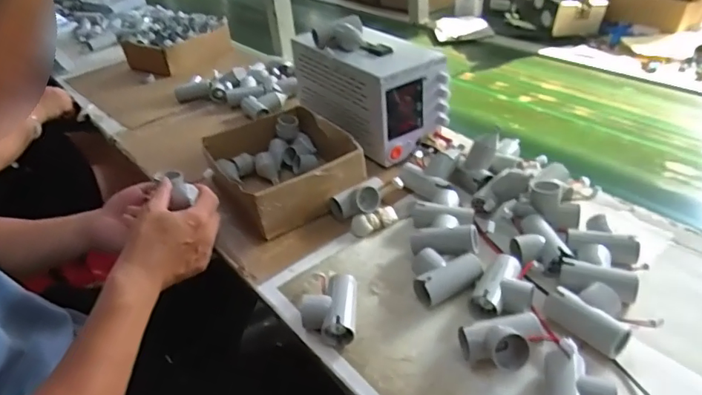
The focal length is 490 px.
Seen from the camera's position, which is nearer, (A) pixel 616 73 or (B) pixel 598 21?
(A) pixel 616 73

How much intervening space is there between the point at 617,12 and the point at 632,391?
1.074m

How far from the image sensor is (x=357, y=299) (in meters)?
0.564

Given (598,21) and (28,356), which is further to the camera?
(598,21)

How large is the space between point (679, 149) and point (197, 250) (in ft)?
2.359

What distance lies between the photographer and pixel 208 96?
1033 millimetres

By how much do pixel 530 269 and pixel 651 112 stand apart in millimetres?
525

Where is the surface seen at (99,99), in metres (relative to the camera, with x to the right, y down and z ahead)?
(-0.635, -0.249, 1.248)

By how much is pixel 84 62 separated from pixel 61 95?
0.340 m

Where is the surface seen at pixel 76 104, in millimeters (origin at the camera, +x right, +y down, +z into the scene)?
(-641, -217, 1151)

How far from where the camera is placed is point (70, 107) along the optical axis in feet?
3.723

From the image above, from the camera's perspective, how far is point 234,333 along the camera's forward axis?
973 millimetres

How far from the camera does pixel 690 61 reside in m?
0.988

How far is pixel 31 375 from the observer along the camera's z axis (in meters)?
0.540

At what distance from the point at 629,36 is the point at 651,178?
553mm

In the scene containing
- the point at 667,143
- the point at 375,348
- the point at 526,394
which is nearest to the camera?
the point at 526,394

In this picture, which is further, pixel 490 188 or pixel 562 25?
pixel 562 25

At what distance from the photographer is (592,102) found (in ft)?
3.084

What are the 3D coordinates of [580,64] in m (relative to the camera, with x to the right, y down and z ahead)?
(0.500, -0.288, 1.073)

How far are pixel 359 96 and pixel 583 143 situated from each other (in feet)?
1.238

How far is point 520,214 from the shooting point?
0.610 meters

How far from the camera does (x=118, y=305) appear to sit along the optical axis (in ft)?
1.617

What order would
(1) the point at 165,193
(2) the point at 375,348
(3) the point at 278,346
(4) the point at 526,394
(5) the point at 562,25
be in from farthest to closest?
(5) the point at 562,25 → (3) the point at 278,346 → (1) the point at 165,193 → (2) the point at 375,348 → (4) the point at 526,394
